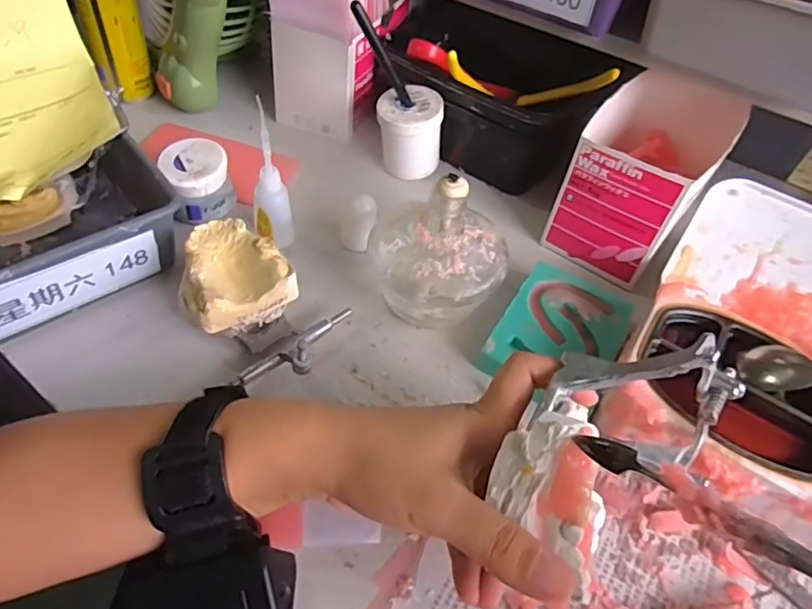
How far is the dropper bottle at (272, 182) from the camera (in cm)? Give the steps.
Edge pixels: (258, 96), (273, 242)
Physical span ≈ 10.7 cm
Span in the image = √((273 − 258)² + (242 − 96)²) = 147 px
Focal length ≈ 550 px
Depth = focal length × physical span / span in the image = 550 × 10.7 / 147 = 40.0 cm
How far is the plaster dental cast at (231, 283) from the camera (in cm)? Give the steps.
Edge pixels: (178, 290), (299, 290)
Physical span ≈ 8.1 cm
Span in the image = 299 − 178 = 121 px
Depth = focal length × physical span / span in the image = 550 × 8.1 / 121 = 36.8 cm
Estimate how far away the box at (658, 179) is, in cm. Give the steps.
Edge pixels: (699, 83), (569, 259)
Physical span ≈ 17.8 cm
Span in the image = √((699 − 569)² + (259 − 83)²) = 219 px
Depth = focal length × physical span / span in the image = 550 × 17.8 / 219 = 44.7 cm
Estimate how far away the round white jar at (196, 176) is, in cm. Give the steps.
Edge pixels: (184, 138), (212, 220)
Physical span ≈ 6.8 cm
Span in the image = √((212 − 184)² + (220 − 138)²) = 87 px
Depth = focal length × physical span / span in the image = 550 × 6.8 / 87 = 43.0 cm
